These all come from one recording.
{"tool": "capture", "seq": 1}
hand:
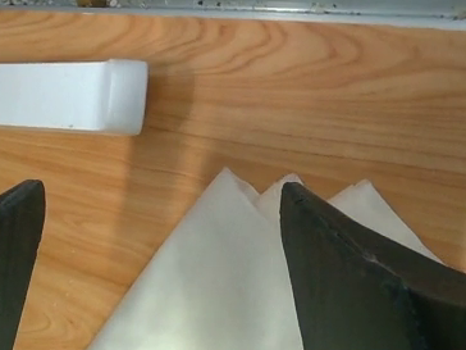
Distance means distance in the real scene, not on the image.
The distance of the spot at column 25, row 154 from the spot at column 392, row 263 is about 198 mm.
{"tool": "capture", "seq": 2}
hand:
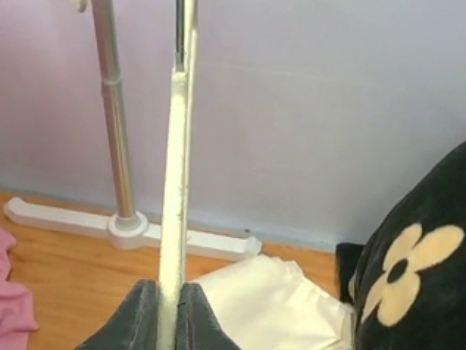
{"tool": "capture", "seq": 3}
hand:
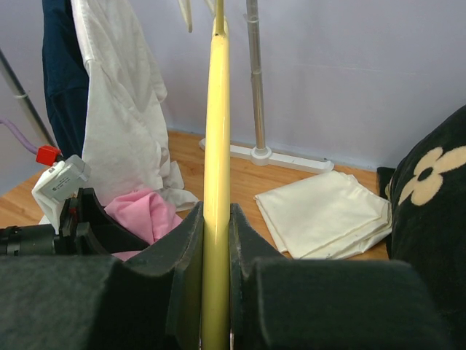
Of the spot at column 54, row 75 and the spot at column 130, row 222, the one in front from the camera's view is the spot at column 54, row 75.
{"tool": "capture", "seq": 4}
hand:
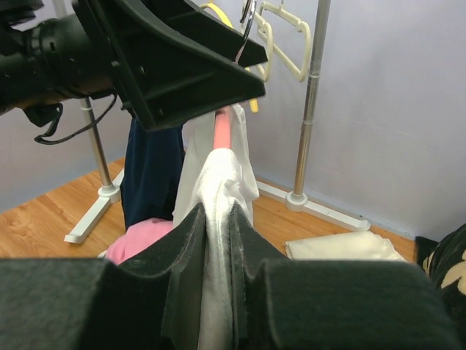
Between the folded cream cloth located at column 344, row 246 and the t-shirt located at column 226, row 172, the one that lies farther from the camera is the folded cream cloth.
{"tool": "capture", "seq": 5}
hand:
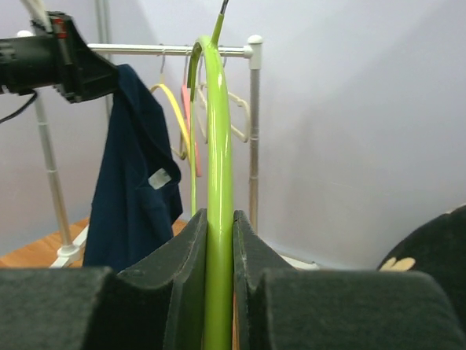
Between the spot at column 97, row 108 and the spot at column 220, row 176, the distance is 1068 mm.
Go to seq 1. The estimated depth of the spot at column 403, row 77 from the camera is 177 mm.
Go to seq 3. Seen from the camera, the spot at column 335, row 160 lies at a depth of 767 mm.
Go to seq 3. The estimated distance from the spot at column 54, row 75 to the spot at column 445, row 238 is 470 mm.
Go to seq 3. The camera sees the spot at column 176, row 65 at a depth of 828 mm.
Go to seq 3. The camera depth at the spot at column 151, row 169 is 493 mm.
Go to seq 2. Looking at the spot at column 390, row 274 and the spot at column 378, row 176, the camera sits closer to the spot at column 390, row 274.
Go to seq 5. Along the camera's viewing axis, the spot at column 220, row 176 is 132 mm out.
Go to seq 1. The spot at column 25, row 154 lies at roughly 238 mm from the camera.
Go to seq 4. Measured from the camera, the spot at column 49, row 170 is 829 mm away.
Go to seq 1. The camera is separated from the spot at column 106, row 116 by 195 mm.
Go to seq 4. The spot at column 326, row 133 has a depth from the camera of 731 mm.
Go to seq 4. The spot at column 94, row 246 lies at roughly 635 mm from the camera.
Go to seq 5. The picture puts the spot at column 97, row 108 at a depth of 1063 mm.
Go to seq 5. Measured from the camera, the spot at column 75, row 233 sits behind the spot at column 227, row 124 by 800 mm.
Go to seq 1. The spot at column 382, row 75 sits 180 mm from the camera.
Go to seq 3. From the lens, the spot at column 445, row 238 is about 285 mm away.
